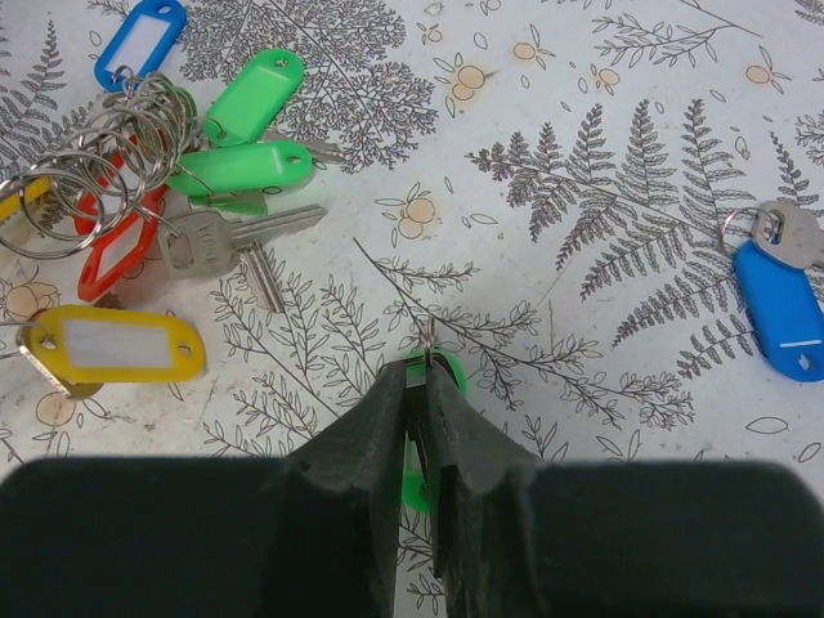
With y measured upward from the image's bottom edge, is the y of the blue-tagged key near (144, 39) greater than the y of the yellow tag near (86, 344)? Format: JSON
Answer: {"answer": "yes"}
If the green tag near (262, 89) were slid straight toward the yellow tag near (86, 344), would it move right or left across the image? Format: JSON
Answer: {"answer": "left"}
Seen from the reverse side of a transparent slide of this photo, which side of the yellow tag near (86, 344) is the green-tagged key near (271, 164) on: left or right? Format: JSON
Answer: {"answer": "left"}
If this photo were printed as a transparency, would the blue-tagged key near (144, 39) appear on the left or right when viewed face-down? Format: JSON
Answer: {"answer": "right"}
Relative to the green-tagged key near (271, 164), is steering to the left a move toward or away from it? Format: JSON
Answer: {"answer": "toward"}
